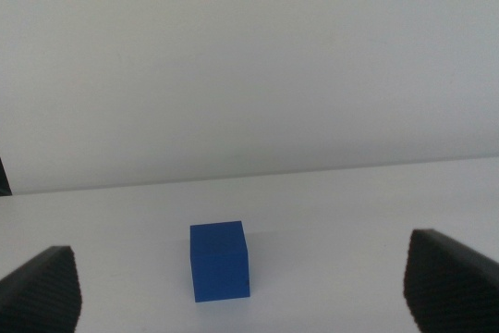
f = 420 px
Query: Would the blue cube @ <219, 259> make it through a 2.5 cm-wide passage? Answer yes or no.
Result: No
